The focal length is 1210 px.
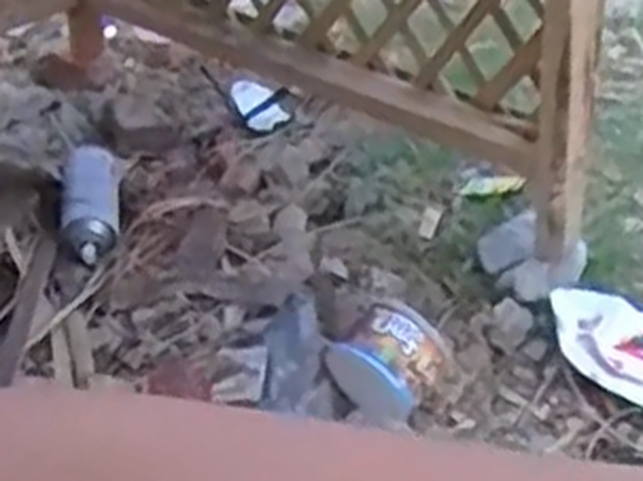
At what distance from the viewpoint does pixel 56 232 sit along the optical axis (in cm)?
131.8

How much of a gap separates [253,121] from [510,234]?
1.501 feet

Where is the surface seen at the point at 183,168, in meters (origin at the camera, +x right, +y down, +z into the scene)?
(-0.170, -0.089, 1.484)

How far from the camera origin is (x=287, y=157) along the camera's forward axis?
1.506 m

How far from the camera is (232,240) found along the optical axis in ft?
4.428

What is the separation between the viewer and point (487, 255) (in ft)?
4.186

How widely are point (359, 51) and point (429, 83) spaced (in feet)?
0.318

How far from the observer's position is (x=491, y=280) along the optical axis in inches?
49.47

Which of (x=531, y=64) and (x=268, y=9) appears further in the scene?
(x=268, y=9)

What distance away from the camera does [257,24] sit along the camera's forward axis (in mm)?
1442

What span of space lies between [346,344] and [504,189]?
0.373m

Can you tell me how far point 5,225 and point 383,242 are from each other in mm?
417

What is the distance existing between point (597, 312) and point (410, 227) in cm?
26.1

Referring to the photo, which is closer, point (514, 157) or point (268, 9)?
point (514, 157)

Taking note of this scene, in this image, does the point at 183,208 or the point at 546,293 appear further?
the point at 183,208

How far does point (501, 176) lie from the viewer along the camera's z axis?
1.427 meters

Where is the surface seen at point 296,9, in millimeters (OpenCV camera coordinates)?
(-29, -268, 1394)

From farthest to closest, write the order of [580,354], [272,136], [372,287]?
[272,136], [372,287], [580,354]

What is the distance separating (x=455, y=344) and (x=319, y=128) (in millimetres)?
435

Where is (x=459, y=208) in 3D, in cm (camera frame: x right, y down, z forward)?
(15.8, -3.7, 140.0)

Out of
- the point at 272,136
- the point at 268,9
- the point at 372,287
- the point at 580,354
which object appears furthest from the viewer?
the point at 272,136

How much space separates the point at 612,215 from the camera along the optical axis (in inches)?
53.01

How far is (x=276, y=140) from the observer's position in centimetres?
154.6
